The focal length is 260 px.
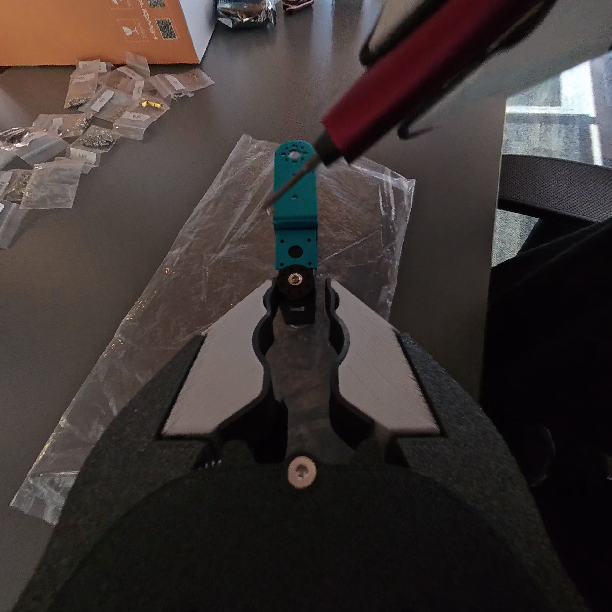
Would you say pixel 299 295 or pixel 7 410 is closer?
pixel 299 295

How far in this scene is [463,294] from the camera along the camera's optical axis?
18.3 centimetres

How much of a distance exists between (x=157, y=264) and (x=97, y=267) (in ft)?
0.15

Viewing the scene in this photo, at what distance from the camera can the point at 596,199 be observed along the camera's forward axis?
31.5 cm

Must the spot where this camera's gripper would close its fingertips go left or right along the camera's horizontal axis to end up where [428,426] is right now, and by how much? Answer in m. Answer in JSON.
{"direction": "right", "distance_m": 0.031}

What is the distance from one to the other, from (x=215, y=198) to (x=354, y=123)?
0.558 ft

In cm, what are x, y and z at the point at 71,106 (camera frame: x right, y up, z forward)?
(-26.0, 22.1, 28.4)

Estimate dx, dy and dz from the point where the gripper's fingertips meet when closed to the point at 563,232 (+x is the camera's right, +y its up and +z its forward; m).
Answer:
(0.350, 0.085, 0.197)

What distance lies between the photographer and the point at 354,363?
82 millimetres

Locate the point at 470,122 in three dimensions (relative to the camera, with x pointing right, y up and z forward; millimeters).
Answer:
(164, 183, 256)

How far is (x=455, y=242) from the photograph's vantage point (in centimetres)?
20.1

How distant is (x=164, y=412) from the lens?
6.7 centimetres

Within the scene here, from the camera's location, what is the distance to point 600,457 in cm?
12.2

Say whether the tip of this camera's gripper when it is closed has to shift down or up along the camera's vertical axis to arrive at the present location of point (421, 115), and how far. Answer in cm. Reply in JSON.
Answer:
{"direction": "up", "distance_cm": 5.3}

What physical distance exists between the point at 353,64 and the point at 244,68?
5.08 inches

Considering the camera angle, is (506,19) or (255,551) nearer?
(255,551)

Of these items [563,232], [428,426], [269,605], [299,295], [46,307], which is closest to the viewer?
[269,605]

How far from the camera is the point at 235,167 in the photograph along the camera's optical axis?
23.9 centimetres

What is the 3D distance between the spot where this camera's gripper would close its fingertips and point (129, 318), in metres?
0.13

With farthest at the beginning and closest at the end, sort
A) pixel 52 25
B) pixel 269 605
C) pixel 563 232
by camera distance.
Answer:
pixel 563 232, pixel 52 25, pixel 269 605

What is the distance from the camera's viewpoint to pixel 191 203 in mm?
223

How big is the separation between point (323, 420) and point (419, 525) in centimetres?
11.2

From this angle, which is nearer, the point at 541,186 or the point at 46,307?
the point at 46,307

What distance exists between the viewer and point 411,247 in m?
0.20

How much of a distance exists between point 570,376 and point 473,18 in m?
0.17

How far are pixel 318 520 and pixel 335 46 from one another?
1.489 feet

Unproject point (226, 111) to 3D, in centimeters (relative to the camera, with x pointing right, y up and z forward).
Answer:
(-8.4, 20.6, 27.3)
